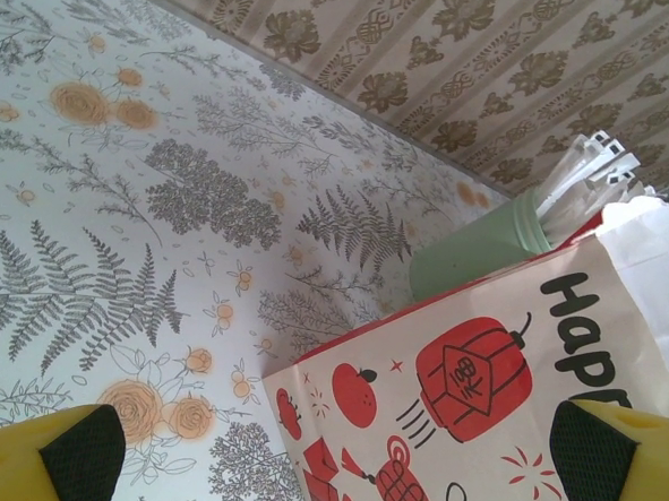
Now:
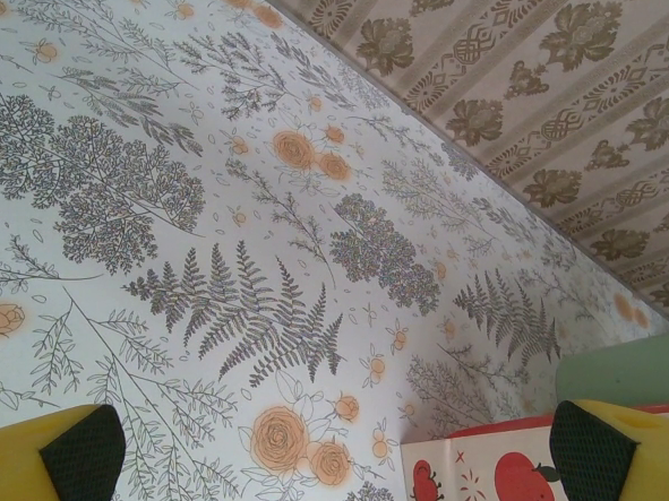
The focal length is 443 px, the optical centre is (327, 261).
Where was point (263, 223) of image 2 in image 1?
[58, 195]
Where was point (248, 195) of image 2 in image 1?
[31, 167]
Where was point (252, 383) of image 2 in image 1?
[84, 367]
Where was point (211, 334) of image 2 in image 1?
[20, 331]
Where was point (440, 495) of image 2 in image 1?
[299, 415]
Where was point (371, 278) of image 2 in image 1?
[202, 226]
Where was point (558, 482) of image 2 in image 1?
[374, 380]
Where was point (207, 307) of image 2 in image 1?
[8, 303]
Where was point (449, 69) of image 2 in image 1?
out of view
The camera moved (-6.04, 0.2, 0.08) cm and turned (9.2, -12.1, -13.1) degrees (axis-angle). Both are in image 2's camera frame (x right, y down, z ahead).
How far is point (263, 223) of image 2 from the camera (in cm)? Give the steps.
Same point in image 1: (58, 195)
Lens distortion: small
Without the rotation = (58, 195) rotated by (-9.2, 12.1, 13.1) degrees = (187, 226)
Shift in x = 187 − 263 = -76 px
Pixels from centre = 187 − 327 = -140 px
Depth = (focal length × move right − pixels from centre × move ahead) ÷ shift = (443 × (-6.04) − (-140) × 0.08) ÷ (-76) = (-2675.72 − (-11.2)) ÷ (-76) = -2664.52 ÷ (-76) = 35.1 cm
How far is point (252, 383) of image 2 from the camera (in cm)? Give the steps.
Same point in image 1: (84, 367)
Lens distortion: small
Without the rotation = (84, 367) rotated by (-9.2, 12.1, 13.1) degrees = (163, 386)
Shift in x = 163 − 252 = -89 px
Pixels from centre = 163 − 327 = -164 px
Depth = (focal length × move right − pixels from centre × move ahead) ÷ shift = (443 × (-6.04) − (-164) × 0.08) ÷ (-89) = (-2675.72 − (-13.12)) ÷ (-89) = -2662.6 ÷ (-89) = 29.9 cm
